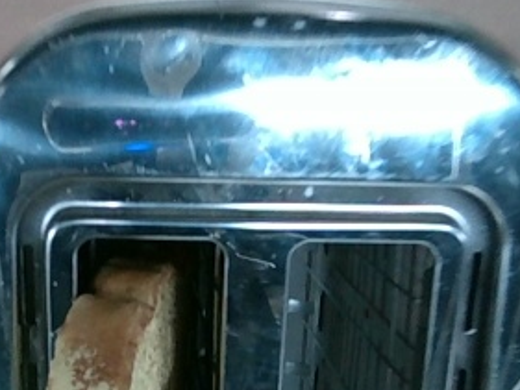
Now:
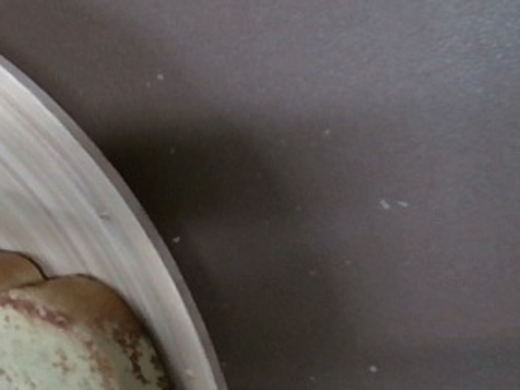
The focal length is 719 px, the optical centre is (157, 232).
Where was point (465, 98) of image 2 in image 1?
out of view
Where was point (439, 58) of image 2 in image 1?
out of view
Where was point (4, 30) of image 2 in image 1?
out of view
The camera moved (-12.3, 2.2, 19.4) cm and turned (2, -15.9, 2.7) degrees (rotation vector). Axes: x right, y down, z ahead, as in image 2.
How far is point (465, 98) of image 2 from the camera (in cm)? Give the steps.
Same point in image 1: out of view, so can't triangulate
Depth by eye ≈ 18.3 cm
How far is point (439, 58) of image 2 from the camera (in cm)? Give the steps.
Same point in image 1: out of view, so can't triangulate
Depth by eye ≈ 18.3 cm
